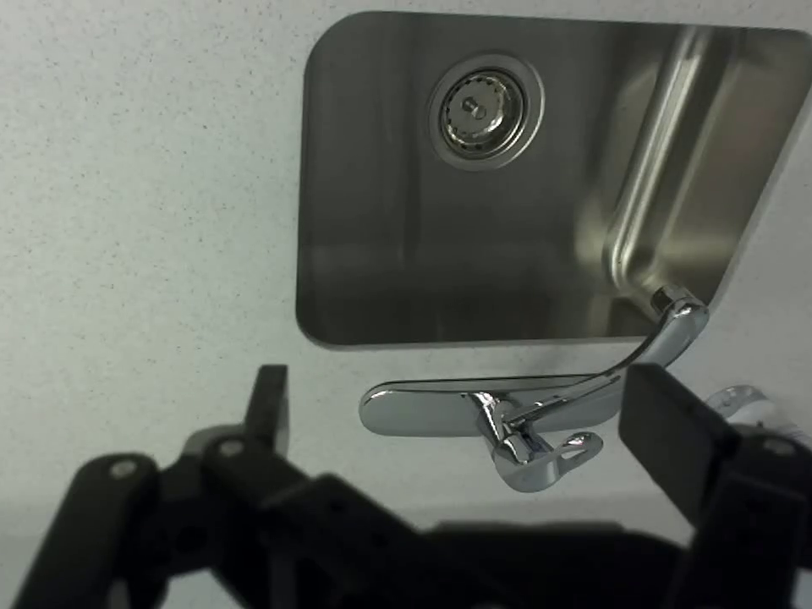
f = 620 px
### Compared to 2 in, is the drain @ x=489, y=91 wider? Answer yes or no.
Yes.

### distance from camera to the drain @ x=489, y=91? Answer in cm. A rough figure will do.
59 cm.

